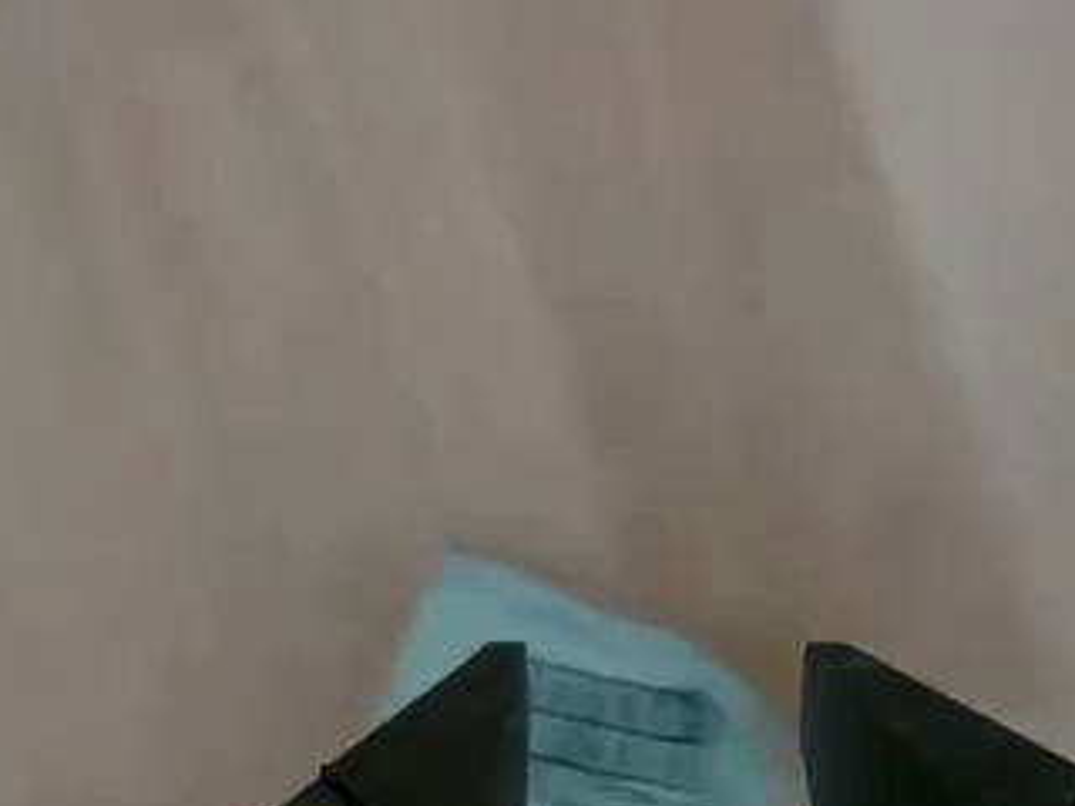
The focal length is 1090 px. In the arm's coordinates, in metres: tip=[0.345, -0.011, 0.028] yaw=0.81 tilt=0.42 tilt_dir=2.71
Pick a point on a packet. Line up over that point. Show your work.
Packet: pixel (603, 770)
Going straight down, the gripper lands at: (672, 645)
Gap right in the image ≈ -0.010 m
Gap up in the image ≈ -0.017 m
Image right, in the arm's axes = (cos(yaw), sin(yaw)) = (cos(0.81), sin(0.81)) = (0.689, 0.724)
Image up, in the arm's axes = (-sin(yaw), cos(yaw)) = (-0.724, 0.689)
Move = gap right * image right + gap up * image up = -0.010 * (0.689, 0.724) + (-0.017) * (-0.724, 0.689) = (0.005, -0.019) m
Target = tip + move = (0.345, -0.011) + (0.005, -0.019) = (0.350, -0.030) m
Length of the move = sqrt(0.005^2 + (-0.019)^2) = 0.01965 m
Lined up to begin with (within 0.02 m)? 0.01965 < 0.02, so yes
